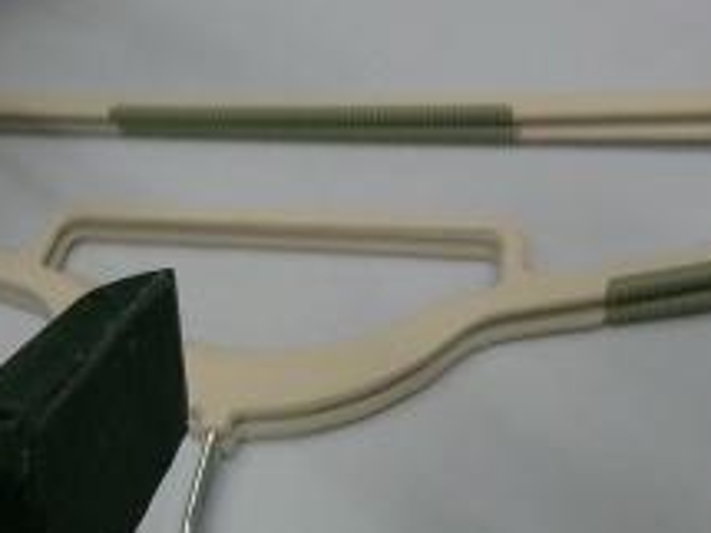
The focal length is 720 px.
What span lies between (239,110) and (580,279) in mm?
142

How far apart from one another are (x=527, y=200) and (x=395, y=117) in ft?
0.19

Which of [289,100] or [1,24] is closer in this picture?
[289,100]

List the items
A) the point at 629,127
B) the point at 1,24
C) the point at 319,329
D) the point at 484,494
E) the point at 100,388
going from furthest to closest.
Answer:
the point at 1,24 > the point at 629,127 > the point at 319,329 > the point at 484,494 > the point at 100,388

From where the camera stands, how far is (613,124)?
24.2 centimetres

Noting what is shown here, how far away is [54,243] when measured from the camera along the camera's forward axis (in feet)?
0.80

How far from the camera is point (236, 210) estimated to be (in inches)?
9.47

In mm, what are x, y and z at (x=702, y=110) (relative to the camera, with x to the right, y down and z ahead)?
(118, -53, 236)

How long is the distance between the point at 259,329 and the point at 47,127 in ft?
0.44

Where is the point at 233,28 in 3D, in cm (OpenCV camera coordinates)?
(-5.2, -10.3, 31.4)

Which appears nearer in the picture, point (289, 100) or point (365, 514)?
point (365, 514)

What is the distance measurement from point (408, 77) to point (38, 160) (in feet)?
0.47

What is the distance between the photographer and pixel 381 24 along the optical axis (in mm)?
302

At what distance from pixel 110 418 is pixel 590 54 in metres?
0.25

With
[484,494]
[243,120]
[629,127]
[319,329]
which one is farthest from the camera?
[243,120]

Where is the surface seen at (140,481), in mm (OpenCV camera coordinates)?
(-25, 25, 86)

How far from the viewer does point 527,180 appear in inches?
9.27

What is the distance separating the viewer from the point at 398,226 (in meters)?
0.23

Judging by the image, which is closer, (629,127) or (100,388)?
(100,388)

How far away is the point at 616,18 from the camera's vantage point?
0.29 meters

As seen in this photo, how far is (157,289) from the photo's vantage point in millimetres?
93

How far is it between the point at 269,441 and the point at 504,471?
0.06 m

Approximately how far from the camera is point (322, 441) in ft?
0.61
